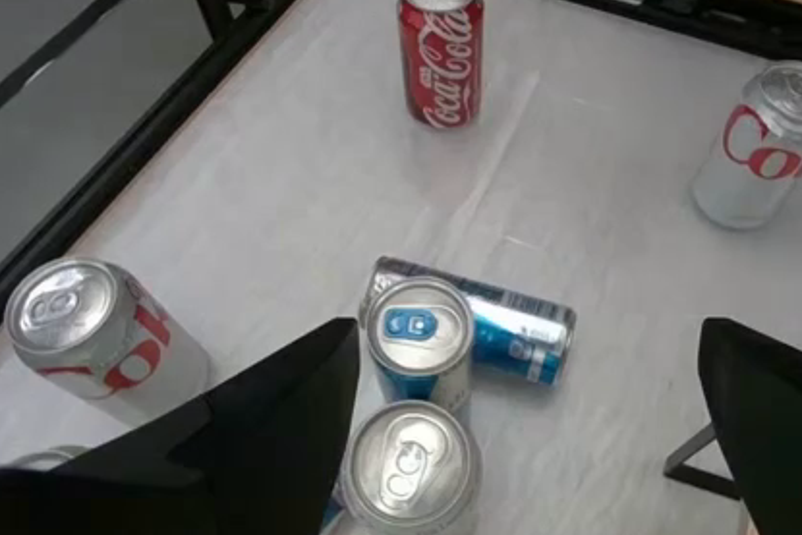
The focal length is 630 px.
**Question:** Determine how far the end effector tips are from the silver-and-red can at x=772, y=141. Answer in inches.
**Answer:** 14.0

